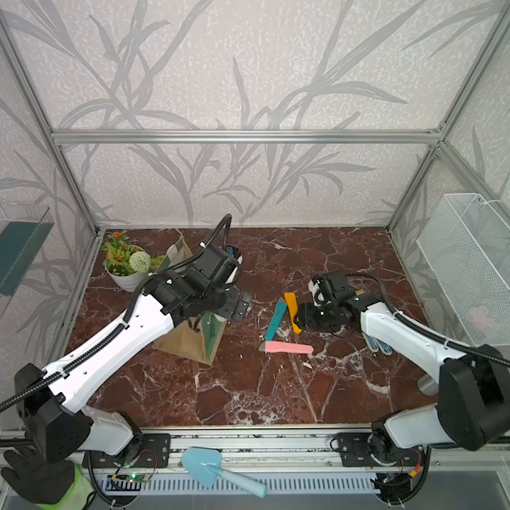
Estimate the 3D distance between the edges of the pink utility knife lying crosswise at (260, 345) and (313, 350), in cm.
15.4
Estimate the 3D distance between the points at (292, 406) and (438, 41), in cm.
100.3
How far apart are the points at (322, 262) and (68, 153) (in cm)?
93.7
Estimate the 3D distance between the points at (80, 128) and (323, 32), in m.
0.730
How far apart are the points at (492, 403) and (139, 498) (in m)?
0.711
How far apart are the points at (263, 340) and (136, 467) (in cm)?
44.6
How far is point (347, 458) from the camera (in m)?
0.738
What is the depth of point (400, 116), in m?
0.936
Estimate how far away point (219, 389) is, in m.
0.848
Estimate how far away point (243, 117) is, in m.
0.939
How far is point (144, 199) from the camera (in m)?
1.168
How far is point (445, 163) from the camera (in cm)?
94.1
